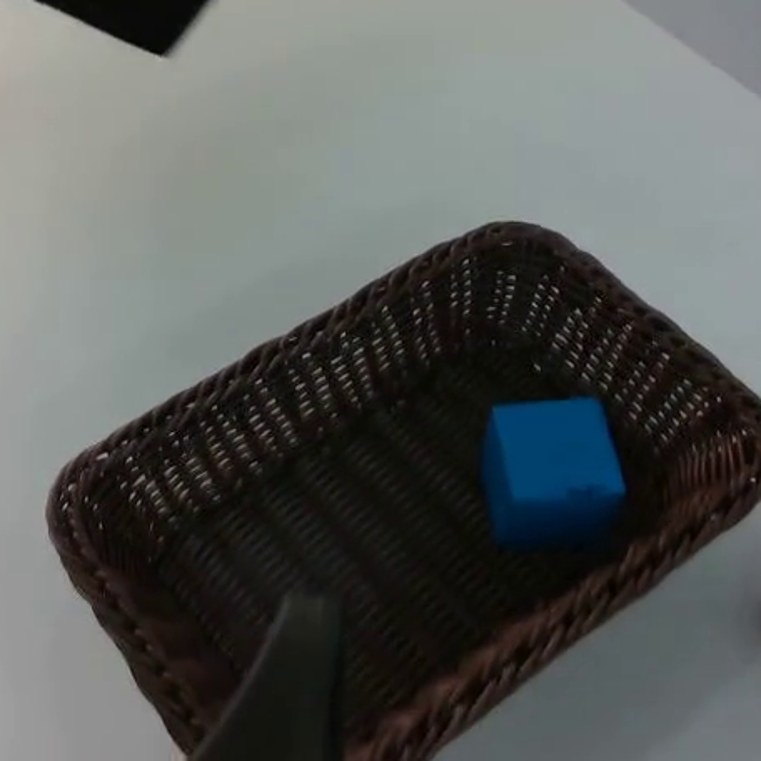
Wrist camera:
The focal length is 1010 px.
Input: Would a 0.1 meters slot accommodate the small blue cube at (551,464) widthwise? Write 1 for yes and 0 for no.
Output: 1
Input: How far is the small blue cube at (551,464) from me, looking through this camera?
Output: Its depth is about 449 millimeters.
